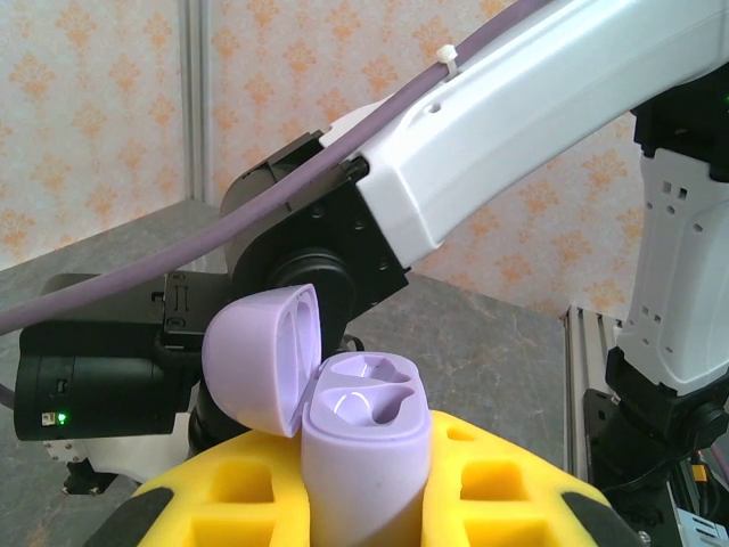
The distance from the camera to the lilac case @ (365, 456) is 0.059 meters.
Going straight from the lid @ (260, 356) to the lilac case @ (365, 456) covers 0.020 meters.
In this image, the depth of the surface at (612, 434) is roughly 0.428 meters.
In this image, the depth of the surface at (458, 380) is roughly 0.524 meters.
